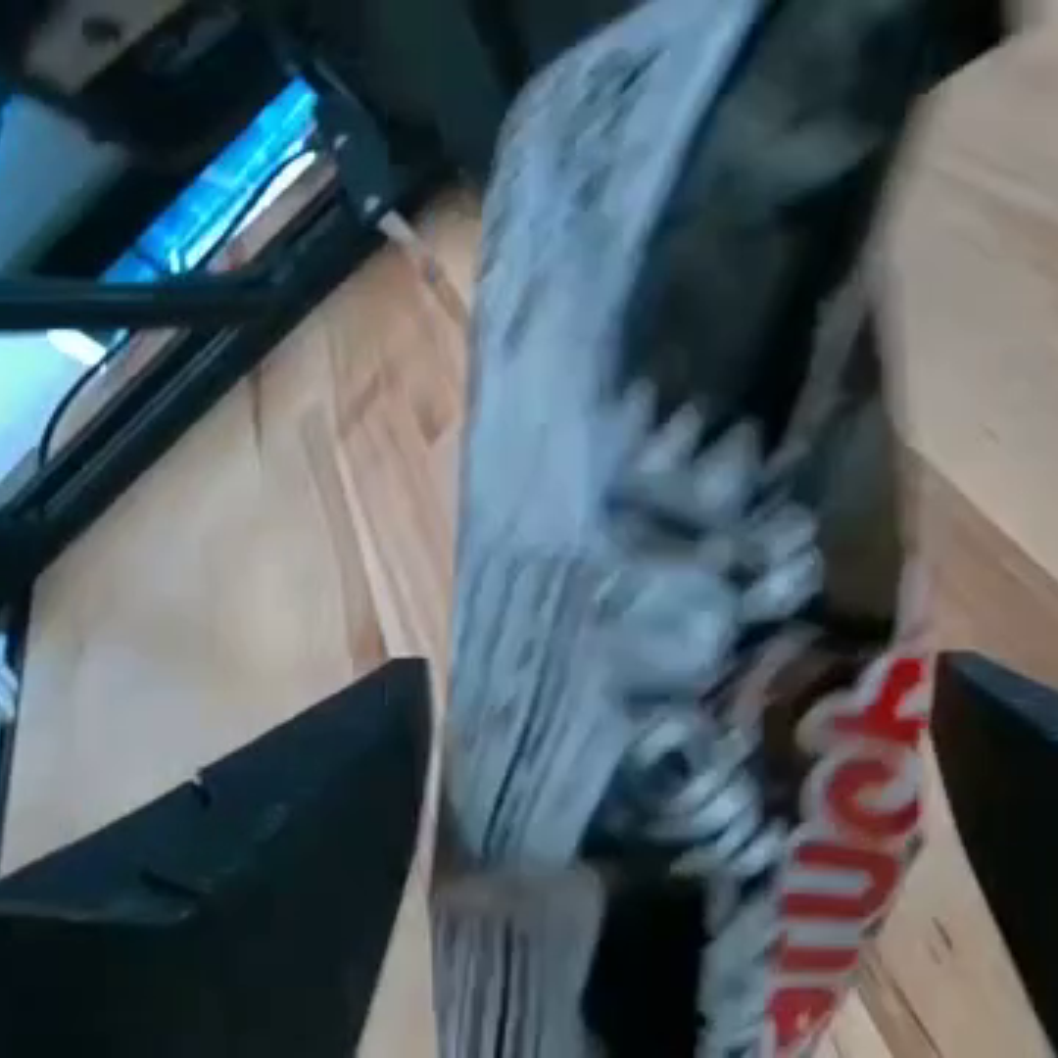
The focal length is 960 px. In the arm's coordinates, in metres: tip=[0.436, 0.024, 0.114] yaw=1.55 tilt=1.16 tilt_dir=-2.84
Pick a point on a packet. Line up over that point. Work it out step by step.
Packet: pixel (621, 559)
Spot straight below the gripper: (683, 693)
Error right in the picture: about 0.015 m, after correcting for the viewing angle (in raw pixels, the point is left of the landing spot)
Error up in the picture: about -0.010 m, after correcting for the viewing angle (in raw pixels, the point is above the landing spot)
Picture right, in the arm's axes = (cos(yaw), sin(yaw)) = (cos(1.55), sin(1.55)) = (0.021, 1.000)
Picture up, in the arm's axes = (-sin(yaw), cos(yaw)) = (-1.000, 0.021)
Move = error right * picture right + error up * picture up = 0.015 * (0.021, 1.000) + (-0.010) * (-1.000, 0.021) = (0.010, 0.015) m
Target = tip + move = (0.436, 0.024) + (0.010, 0.015) = (0.446, 0.039) m
Distance to move = sqrt(0.010^2 + 0.015^2) = 0.018 m
Lined up before moving (within 0.02 m)? 0.018 < 0.02, so yes
